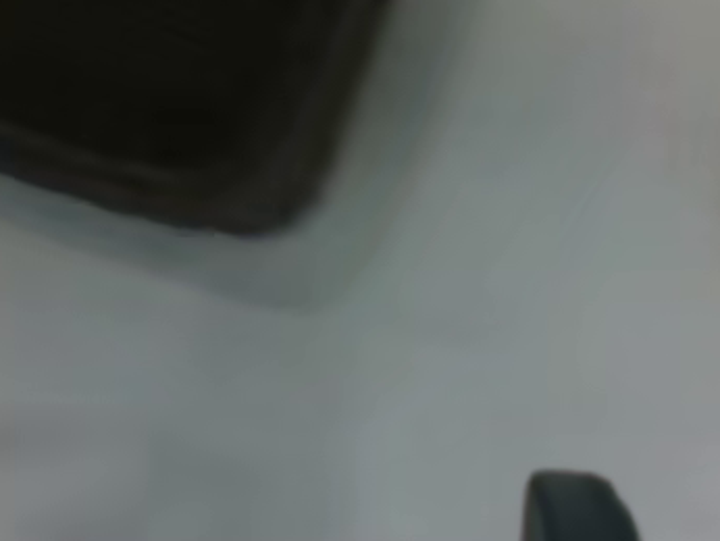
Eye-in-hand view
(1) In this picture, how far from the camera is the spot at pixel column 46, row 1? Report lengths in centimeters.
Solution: 50.1 cm
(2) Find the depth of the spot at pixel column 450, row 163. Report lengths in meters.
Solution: 0.452 m
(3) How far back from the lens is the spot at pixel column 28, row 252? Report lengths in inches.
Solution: 18.9 in
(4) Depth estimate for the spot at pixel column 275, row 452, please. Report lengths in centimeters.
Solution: 43.4 cm
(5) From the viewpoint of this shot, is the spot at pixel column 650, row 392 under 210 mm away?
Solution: no
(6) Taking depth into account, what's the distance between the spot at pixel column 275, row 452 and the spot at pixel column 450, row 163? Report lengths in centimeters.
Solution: 11.9 cm
